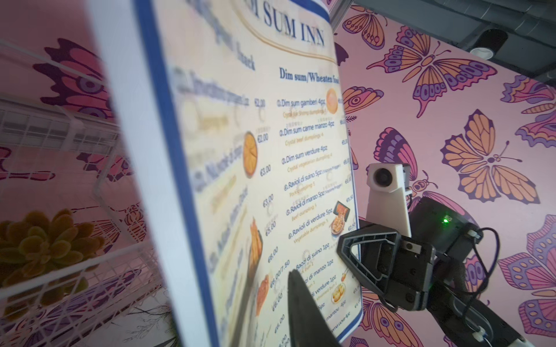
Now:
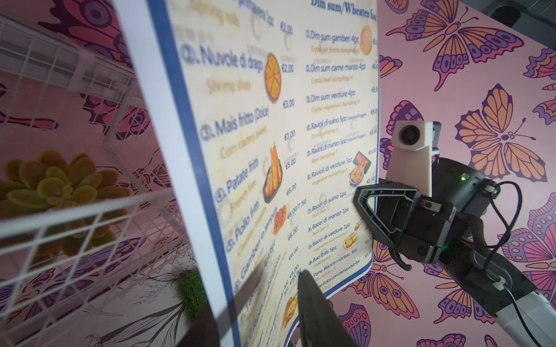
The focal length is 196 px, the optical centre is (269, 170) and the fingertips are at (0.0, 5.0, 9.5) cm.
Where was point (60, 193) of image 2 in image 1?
[38, 249]
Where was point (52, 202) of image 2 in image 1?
[30, 257]
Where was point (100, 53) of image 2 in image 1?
[93, 113]
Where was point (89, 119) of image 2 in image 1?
[82, 167]
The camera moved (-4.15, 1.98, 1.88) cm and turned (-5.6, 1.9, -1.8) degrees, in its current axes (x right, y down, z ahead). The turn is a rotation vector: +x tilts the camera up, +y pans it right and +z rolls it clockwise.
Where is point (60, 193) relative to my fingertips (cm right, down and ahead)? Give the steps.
In image 1: (38, 249)
Lens distortion: small
Without the rotation = (38, 249) rotated by (5.6, -1.9, 1.8) degrees = (28, 223)
Shift in x = 28 − 60 = -32 px
Pixels from centre = 28 − 269 = -241 px
Depth = (focal length × move right − pixels from centre × move ahead) ÷ shift = (196 × (-4.15) − (-241) × 1.88) ÷ (-32) = (-813.4 − (-453.08)) ÷ (-32) = -360.32 ÷ (-32) = 11.3 cm
Right of the camera = (x − centre x) × depth ÷ focal length = (60 − 269) × 11.3 ÷ 196 = -12.0 cm
Down from the camera = (y − centre y) × depth ÷ focal length = (193 − 170) × 11.3 ÷ 196 = 1.3 cm
From the fingertips = (right, down, depth) − fingertips = (-12.0, 1.3, 11.3) − (0.0, 5.0, 9.5) = (-12.0, -3.7, 1.8) cm
Between the fingers? no
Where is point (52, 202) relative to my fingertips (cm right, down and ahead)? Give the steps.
In image 1: (30, 257)
Lens distortion: small
Without the rotation = (30, 257) rotated by (5.6, -1.9, 1.8) degrees = (20, 230)
Shift in x = 20 − 52 = -32 px
Pixels from centre = 20 − 269 = -249 px
Depth = (focal length × move right − pixels from centre × move ahead) ÷ shift = (196 × (-4.15) − (-249) × 1.88) ÷ (-32) = (-813.4 − (-468.12)) ÷ (-32) = -345.28 ÷ (-32) = 10.8 cm
Right of the camera = (x − centre x) × depth ÷ focal length = (52 − 269) × 10.8 ÷ 196 = -12.0 cm
Down from the camera = (y − centre y) × depth ÷ focal length = (202 − 170) × 10.8 ÷ 196 = 1.8 cm
From the fingertips = (right, down, depth) − fingertips = (-12.0, 1.8, 10.8) − (0.0, 5.0, 9.5) = (-12.0, -3.2, 1.3) cm
Between the fingers? no
